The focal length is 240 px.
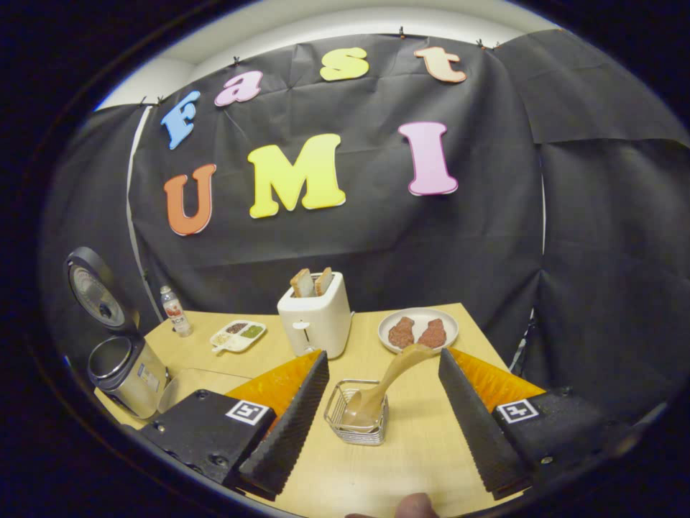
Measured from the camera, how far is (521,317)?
72.0 centimetres

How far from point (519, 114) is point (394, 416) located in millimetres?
1192

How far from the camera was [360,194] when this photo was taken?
28.82 inches

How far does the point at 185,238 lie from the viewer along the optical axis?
0.82 metres

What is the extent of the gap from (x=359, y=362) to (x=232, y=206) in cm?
74.7

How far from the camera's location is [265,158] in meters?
0.76

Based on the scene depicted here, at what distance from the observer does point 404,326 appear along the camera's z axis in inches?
21.77

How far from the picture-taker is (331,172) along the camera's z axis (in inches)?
29.08

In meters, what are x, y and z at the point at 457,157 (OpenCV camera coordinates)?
(0.371, -0.401, 0.649)

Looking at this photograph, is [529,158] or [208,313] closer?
[529,158]

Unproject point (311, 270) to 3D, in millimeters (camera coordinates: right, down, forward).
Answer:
(-117, 46, 794)

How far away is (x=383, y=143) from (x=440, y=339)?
0.71m

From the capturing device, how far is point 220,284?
84.6 cm

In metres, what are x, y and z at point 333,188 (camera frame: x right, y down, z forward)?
(-0.043, -0.268, 0.746)

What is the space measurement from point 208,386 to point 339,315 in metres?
0.40

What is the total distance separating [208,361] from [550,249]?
120.7 cm

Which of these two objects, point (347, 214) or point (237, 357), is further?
point (347, 214)

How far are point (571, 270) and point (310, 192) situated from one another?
0.98 meters

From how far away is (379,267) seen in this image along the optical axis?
76.6 centimetres

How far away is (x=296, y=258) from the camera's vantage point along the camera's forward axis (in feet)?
2.60
